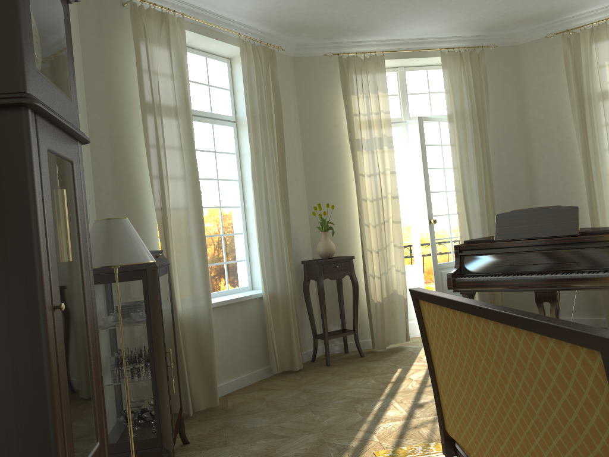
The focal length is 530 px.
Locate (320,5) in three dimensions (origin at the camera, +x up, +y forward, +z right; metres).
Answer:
(2.17, 5.13, 0.15)

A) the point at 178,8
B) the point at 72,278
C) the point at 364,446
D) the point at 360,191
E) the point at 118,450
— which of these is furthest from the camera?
the point at 360,191

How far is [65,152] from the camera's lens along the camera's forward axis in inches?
68.7

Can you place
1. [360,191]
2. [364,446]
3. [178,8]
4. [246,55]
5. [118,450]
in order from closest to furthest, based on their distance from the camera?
[118,450]
[364,446]
[178,8]
[246,55]
[360,191]

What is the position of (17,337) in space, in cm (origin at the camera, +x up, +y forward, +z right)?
(-30, 143, -78)

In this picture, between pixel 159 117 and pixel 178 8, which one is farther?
pixel 178 8

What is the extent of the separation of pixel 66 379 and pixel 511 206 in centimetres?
596

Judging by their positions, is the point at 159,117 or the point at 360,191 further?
the point at 360,191

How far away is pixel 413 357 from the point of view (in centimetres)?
558

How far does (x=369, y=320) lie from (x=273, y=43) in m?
3.30

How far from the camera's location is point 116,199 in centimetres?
417

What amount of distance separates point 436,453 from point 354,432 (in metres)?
0.65

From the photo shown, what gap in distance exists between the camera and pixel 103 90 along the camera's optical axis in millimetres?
4162

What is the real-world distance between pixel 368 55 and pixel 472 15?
1.23m

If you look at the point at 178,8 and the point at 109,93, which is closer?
the point at 109,93

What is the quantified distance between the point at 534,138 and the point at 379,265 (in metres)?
2.54

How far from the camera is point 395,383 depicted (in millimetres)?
4696

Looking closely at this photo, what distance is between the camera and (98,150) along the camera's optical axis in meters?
4.08

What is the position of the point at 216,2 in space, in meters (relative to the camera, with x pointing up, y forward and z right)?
(2.08, 4.84, -0.81)

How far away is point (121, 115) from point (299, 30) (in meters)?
2.35

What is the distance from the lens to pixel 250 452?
136 inches

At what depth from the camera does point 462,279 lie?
490 centimetres

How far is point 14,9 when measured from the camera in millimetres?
1453
